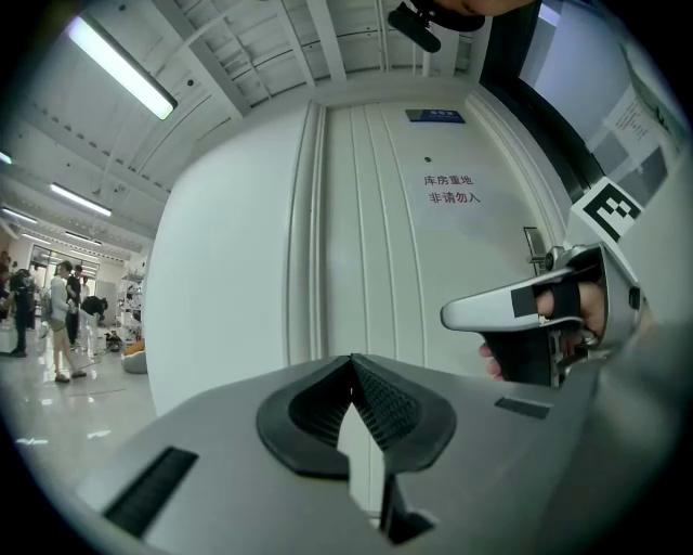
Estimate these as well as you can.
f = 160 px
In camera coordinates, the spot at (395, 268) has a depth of 47.6 cm.
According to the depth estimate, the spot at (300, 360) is 43.9 cm from the camera.
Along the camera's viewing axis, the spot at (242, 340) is 49.7 cm out.
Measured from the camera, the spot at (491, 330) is 8.8 cm away.
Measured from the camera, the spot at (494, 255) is 41.5 cm away.
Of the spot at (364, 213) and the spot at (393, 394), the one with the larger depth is the spot at (364, 213).
